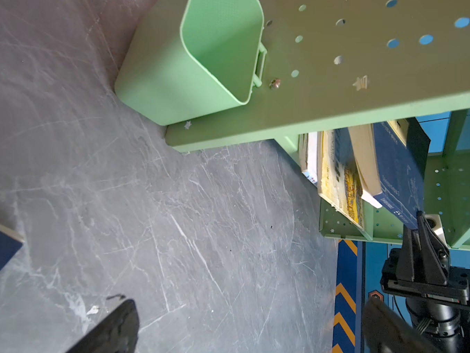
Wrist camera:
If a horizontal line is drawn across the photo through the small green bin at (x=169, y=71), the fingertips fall below it.
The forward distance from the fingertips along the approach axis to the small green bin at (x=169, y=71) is 3.8 inches.
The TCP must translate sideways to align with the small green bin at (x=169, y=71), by 2.1 inches left.
